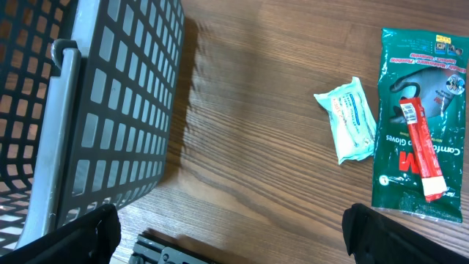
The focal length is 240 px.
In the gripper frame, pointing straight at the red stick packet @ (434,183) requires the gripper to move down.
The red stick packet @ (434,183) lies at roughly 0.343 m from the camera.
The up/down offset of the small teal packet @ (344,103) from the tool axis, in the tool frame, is 0.047 m down.
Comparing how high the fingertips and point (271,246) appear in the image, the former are higher.
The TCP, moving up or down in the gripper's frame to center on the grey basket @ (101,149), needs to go 0.031 m down.
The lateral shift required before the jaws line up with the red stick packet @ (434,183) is 0.291 m right.
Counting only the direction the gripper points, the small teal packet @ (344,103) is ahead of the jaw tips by 0.275 m.
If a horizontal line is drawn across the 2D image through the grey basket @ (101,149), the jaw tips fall below it.
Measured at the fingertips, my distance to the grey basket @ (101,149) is 0.158 m.
